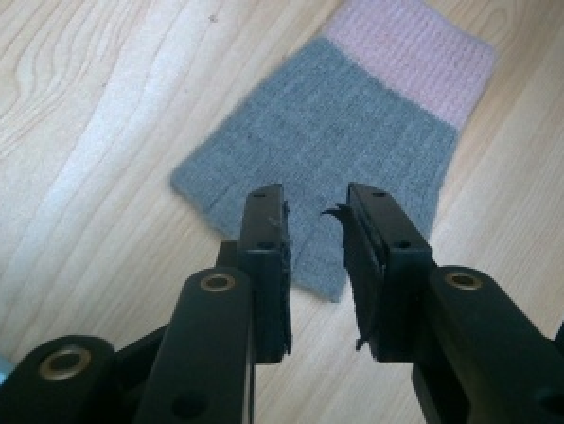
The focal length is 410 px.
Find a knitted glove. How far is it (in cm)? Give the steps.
Location: (352, 118)
Edge pixels: (281, 67), (433, 218)
Size in pixels = √((433 − 281)² + (218 − 67)²) = 214 px
True size ≈ 10.0 cm
Depth = focal length × true size ÷ size in pixels = 410 × 10.0 ÷ 214 = 19.2 cm
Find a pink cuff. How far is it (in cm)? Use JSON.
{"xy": [430, 61], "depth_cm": 19.7}
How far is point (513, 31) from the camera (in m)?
0.230
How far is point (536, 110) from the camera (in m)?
0.223
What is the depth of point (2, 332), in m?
0.163
